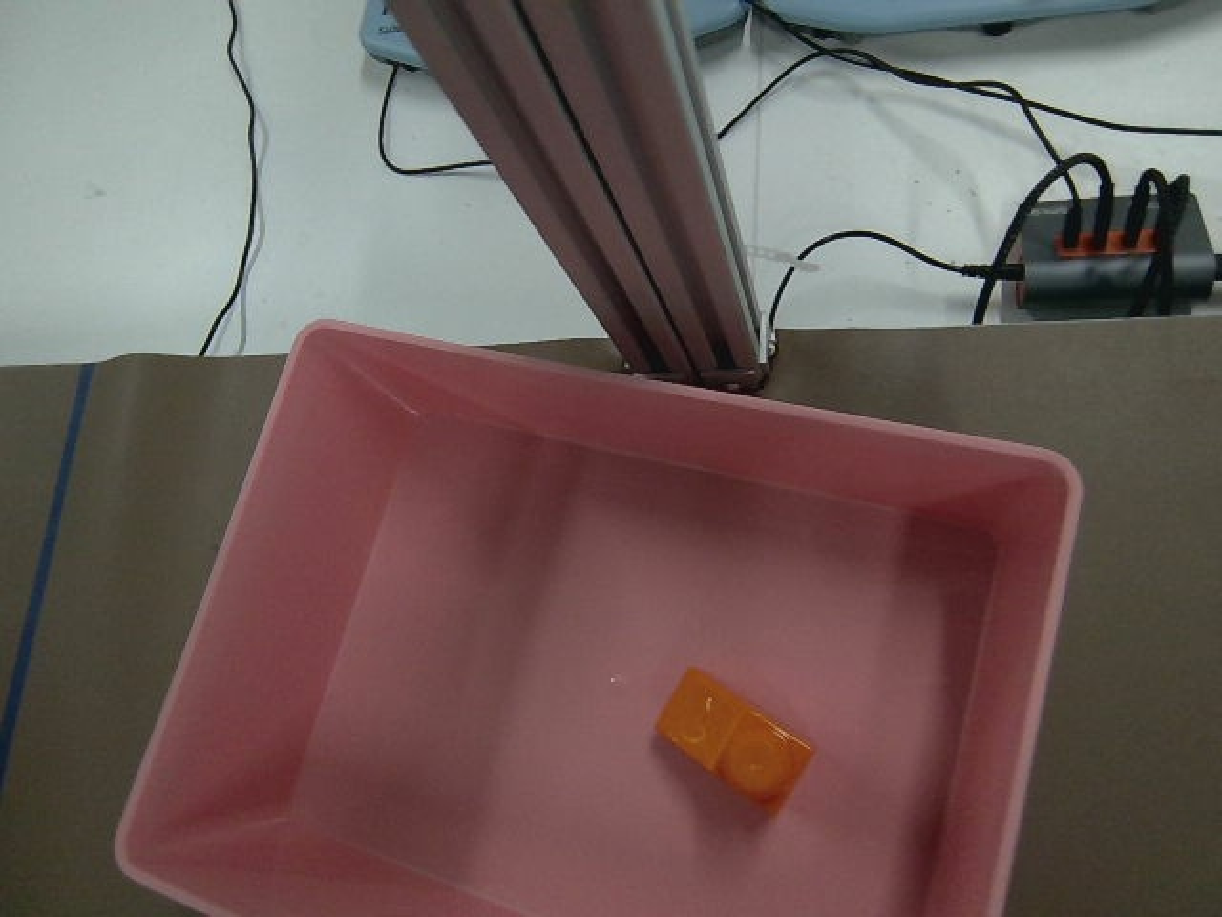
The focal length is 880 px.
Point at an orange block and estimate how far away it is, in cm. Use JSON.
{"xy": [722, 730], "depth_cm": 36.5}
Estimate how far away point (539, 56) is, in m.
0.22
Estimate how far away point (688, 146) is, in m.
0.25
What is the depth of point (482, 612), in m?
0.44
